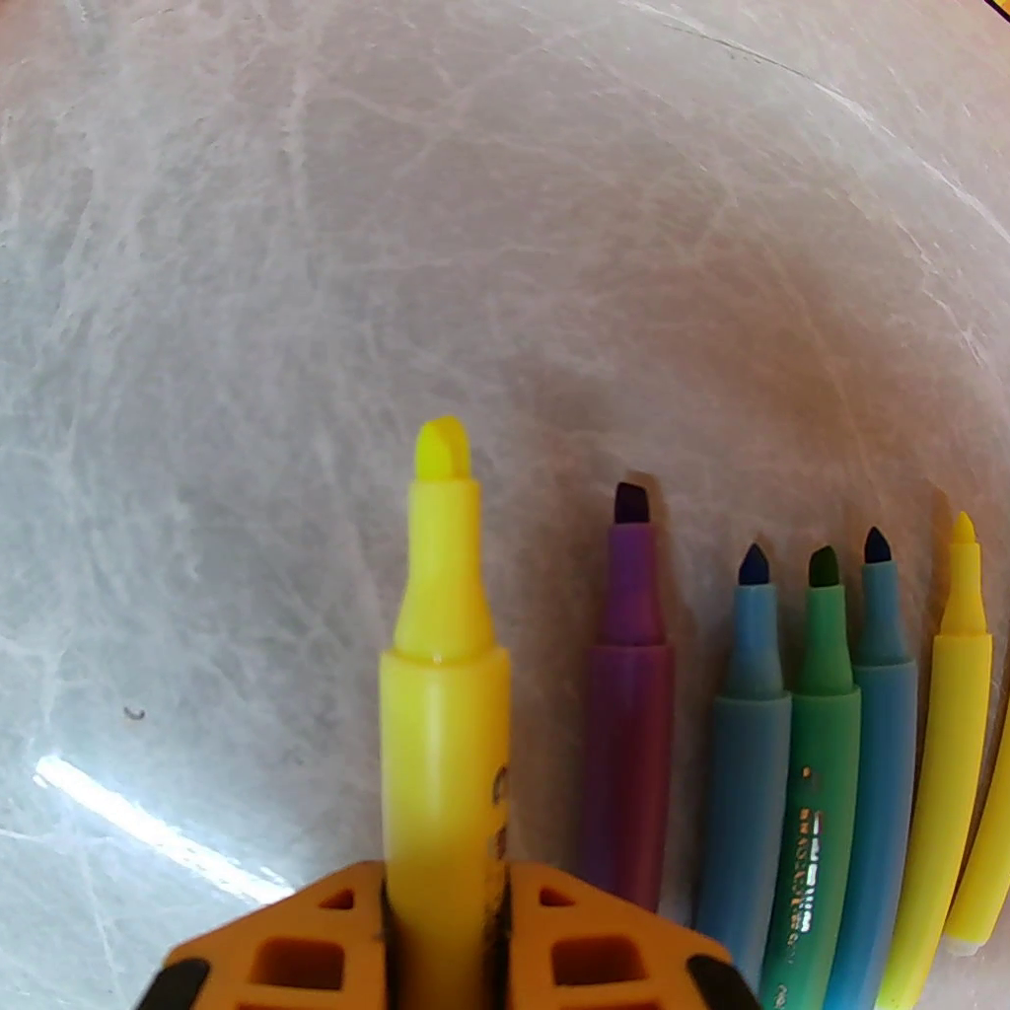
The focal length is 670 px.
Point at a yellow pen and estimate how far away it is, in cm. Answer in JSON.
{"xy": [444, 671], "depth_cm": 6.8}
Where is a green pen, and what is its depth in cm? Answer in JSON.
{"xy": [816, 815], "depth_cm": 9.6}
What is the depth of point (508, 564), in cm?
11.2
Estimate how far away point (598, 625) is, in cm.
11.1
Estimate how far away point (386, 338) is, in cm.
11.5
